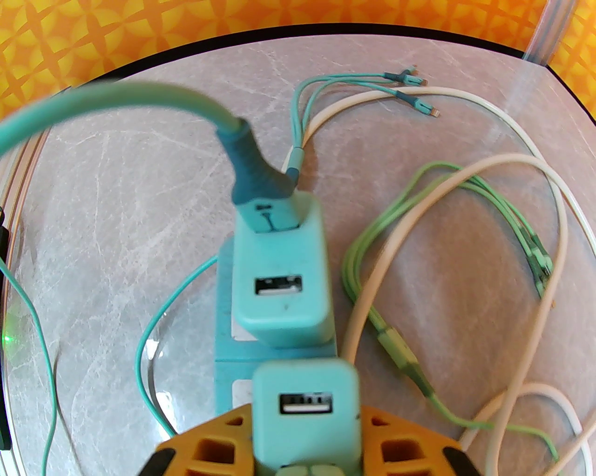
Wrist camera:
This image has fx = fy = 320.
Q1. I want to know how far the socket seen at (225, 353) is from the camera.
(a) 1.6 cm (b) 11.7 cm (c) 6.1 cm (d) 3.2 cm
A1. b

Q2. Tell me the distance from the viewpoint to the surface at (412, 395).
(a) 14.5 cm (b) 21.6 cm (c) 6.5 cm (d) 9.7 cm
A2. a

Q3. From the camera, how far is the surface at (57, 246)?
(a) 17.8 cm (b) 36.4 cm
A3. a

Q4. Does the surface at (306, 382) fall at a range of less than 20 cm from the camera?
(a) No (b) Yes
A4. b

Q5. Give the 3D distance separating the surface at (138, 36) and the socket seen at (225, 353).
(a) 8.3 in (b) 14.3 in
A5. b

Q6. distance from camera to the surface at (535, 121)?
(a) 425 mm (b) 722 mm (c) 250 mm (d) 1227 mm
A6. c

